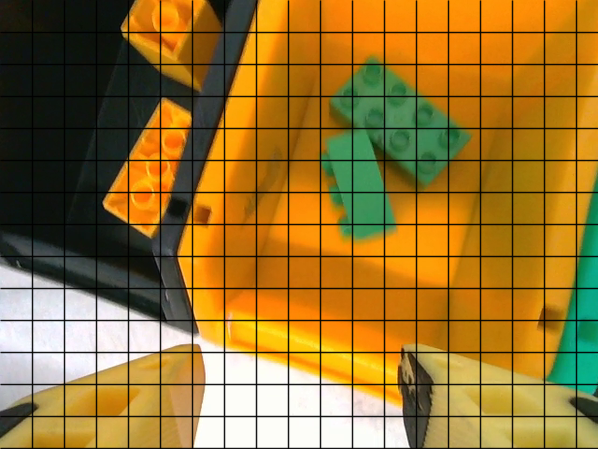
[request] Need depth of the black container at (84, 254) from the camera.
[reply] 7.0 inches.
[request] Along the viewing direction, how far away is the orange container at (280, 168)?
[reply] 7.2 inches.
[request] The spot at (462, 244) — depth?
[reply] 7.3 inches.
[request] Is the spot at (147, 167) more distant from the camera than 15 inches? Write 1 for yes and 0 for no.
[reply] 0
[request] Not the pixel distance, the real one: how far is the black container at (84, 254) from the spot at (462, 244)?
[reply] 7.4 inches.
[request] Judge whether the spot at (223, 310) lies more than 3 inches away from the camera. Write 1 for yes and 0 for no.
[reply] 1
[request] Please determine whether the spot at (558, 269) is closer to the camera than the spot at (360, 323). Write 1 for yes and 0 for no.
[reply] 1
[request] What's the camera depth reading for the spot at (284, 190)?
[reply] 7.8 inches.
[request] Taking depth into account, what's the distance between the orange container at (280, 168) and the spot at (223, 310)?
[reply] 2.9 inches.
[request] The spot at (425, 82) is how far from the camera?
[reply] 7.6 inches.
